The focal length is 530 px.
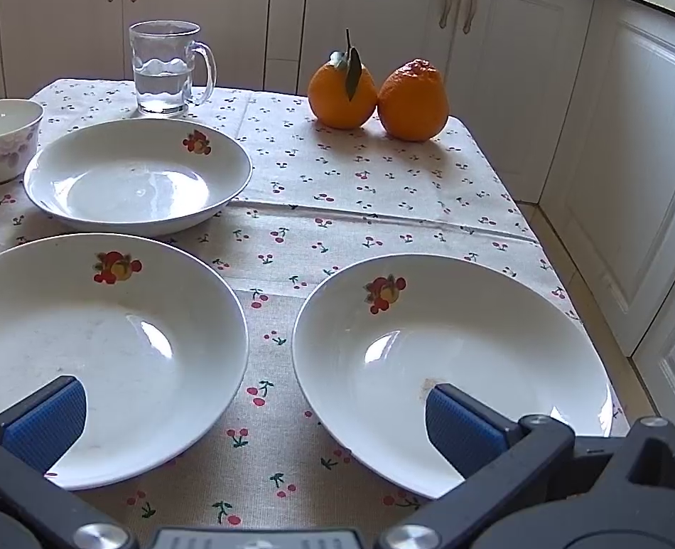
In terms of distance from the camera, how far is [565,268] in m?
1.32

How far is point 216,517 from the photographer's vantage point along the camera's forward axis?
0.21 meters

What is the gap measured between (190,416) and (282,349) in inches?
3.13

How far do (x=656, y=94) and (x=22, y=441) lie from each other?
1193 mm

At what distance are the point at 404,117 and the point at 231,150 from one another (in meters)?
0.22

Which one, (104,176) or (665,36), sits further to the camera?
(665,36)

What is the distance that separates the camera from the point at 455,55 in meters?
1.24

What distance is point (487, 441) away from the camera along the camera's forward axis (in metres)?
0.10

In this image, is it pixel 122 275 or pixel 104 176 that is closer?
pixel 122 275

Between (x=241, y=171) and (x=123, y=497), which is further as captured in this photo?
(x=241, y=171)

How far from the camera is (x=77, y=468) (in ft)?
0.66

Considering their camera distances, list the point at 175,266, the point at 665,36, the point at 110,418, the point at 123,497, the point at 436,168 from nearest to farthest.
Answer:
the point at 123,497, the point at 110,418, the point at 175,266, the point at 436,168, the point at 665,36

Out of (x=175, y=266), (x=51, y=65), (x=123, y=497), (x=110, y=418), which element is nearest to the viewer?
(x=123, y=497)

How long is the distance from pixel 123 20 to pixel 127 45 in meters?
0.07

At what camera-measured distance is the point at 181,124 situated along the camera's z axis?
1.477 ft

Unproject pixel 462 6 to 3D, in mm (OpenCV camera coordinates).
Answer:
(327, -647, 1156)

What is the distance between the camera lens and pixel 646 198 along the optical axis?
38.50 inches

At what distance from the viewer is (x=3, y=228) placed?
1.117ft

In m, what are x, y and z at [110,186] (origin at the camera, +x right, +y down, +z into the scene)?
(-0.187, -0.073, 0.406)

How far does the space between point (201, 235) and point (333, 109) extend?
0.26 metres

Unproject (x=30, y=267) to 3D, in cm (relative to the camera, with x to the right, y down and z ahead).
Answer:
(-18.2, -0.4, 27.9)

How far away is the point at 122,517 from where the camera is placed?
194 millimetres

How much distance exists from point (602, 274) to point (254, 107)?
934mm
